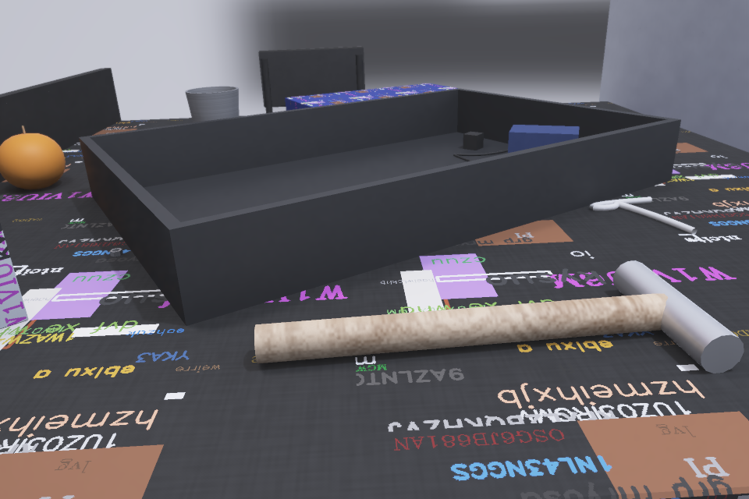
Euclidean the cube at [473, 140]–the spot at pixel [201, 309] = 57.3 cm
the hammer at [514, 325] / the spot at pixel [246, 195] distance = 43.1 cm
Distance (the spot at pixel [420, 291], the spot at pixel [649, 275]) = 16.8 cm
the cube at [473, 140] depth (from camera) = 88.9 cm
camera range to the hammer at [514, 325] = 37.9 cm
